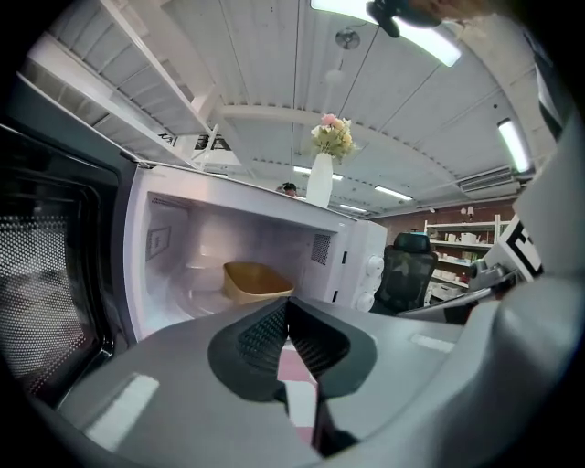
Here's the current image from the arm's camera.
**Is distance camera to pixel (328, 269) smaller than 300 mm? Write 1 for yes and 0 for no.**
1

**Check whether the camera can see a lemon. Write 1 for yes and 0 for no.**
0

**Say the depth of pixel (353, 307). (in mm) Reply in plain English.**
The range from the camera to pixel (353, 307) is 230 mm.

